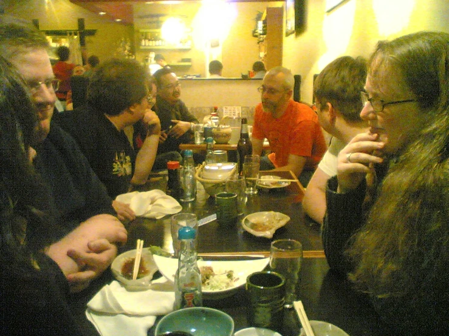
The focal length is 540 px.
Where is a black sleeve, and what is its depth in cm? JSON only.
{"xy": [341, 222], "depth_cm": 135.6}
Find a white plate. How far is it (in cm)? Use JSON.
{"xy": [217, 267], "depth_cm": 126.2}
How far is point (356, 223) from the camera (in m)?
1.37
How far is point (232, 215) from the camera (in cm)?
157.1
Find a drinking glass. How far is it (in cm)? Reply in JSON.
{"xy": [287, 265], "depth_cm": 117.0}
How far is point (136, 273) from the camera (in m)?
1.23
